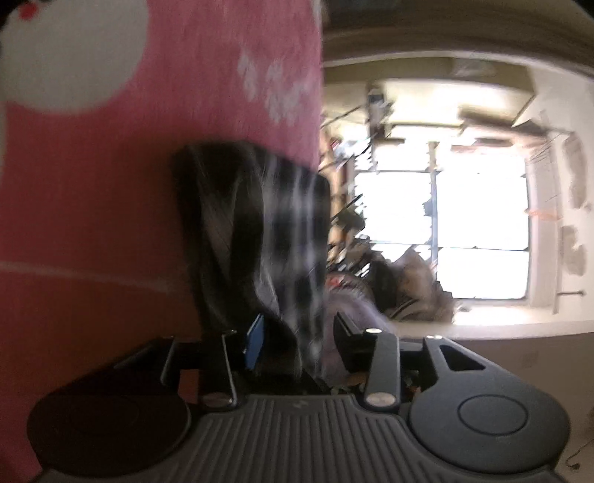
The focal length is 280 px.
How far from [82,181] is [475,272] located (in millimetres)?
3304

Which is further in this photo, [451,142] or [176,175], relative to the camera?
[451,142]

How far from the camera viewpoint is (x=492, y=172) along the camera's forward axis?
2.422 meters

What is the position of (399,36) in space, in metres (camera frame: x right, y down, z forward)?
(0.548, -1.174, 1.059)

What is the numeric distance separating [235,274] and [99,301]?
0.079 meters

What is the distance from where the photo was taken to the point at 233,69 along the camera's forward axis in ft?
0.562

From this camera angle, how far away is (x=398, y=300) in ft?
5.464

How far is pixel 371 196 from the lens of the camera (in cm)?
301.7

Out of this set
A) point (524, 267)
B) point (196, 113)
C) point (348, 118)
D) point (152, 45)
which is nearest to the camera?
point (152, 45)

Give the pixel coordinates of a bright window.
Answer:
(446, 230)

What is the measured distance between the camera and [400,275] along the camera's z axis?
1.669m

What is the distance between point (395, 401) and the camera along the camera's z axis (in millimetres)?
58

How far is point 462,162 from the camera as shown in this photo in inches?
99.68

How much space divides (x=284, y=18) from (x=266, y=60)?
10.1 centimetres

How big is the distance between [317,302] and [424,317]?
4.823 ft

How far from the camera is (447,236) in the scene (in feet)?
8.980

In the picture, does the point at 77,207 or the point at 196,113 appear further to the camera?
the point at 196,113

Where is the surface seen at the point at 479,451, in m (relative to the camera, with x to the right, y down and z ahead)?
(0.038, 0.040, 0.037)
